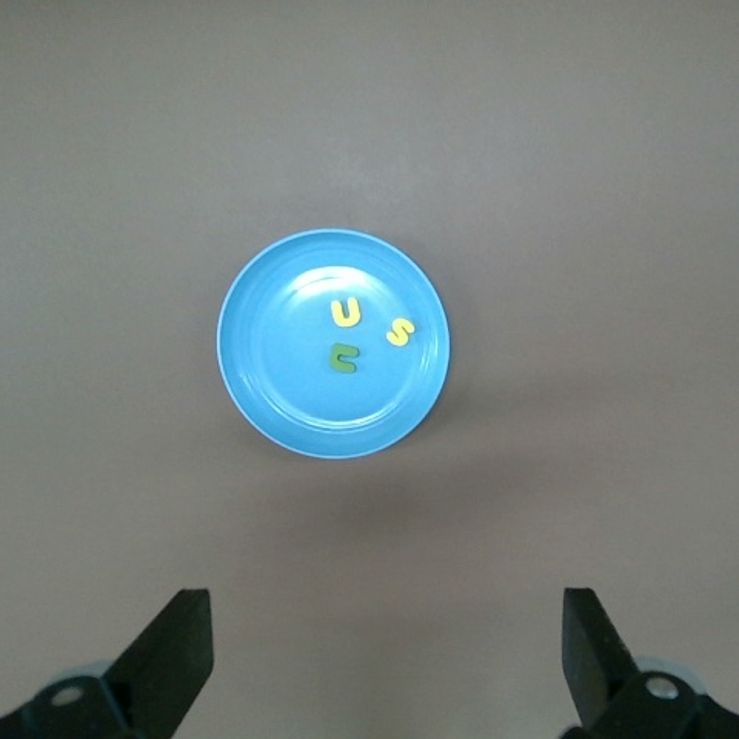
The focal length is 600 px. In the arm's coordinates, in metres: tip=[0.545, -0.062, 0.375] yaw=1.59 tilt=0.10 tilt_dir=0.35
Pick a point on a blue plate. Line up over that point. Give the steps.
Blue plate: pixel (334, 330)
Spot straight below the gripper: (400, 368)
Error right in the image: about -0.057 m
Error up in the image: about 0.035 m
Image right, in the arm's axes = (cos(yaw), sin(yaw)) = (cos(1.59), sin(1.59)) = (-0.019, 1.000)
Image up, in the arm's axes = (-sin(yaw), cos(yaw)) = (-1.000, -0.019)
Move = error right * image right + error up * image up = -0.057 * (-0.019, 1.000) + 0.035 * (-1.000, -0.019) = (-0.034, -0.058) m
Target = tip + move = (0.545, -0.062) + (-0.034, -0.058) = (0.511, -0.120) m
Distance to move = sqrt((-0.034)^2 + (-0.058)^2) = 0.067 m
Already lined up (within 0.02 m)? 0.067 >= 0.02, so no
